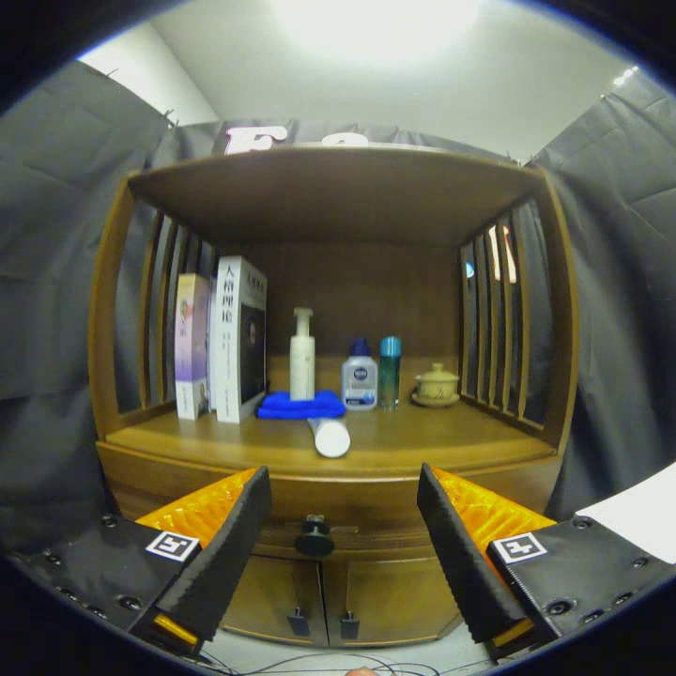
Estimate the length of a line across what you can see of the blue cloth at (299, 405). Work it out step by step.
Real size ≈ 12.6 cm
Opposite edges: (260, 406), (342, 404)
Size in pixels = √((342 − 260)² + (406 − 404)²) = 82 px
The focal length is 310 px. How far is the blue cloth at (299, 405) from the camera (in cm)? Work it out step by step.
Depth = focal length × real size ÷ size in pixels = 310 × 12.6 ÷ 82 = 47.6 cm
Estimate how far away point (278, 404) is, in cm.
44.5
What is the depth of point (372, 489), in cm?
25.3
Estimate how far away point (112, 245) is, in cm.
27.3
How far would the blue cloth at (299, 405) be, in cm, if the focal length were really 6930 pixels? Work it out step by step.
Depth = focal length × real size ÷ size in pixels = 6930 × 12.6 ÷ 82 = 1064.9 cm
